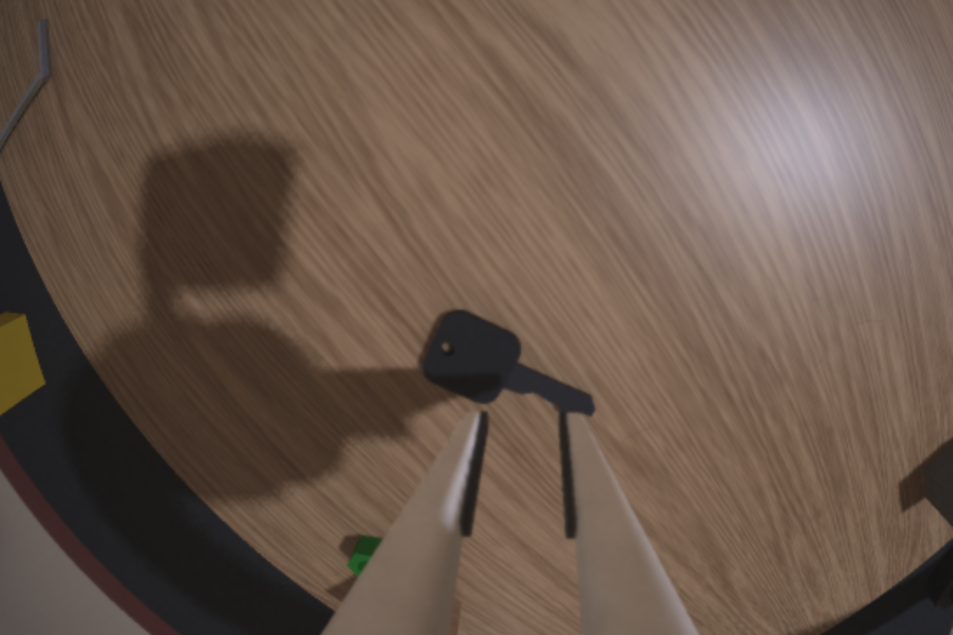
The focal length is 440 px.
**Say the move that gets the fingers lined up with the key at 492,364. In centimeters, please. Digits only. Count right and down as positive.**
-0.9, +0.0

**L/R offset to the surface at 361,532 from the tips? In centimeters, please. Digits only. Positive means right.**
-6.5

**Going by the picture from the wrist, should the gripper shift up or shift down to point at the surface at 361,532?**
down

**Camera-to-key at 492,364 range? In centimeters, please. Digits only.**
12.2

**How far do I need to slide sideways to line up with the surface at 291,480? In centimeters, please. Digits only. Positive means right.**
-8.9

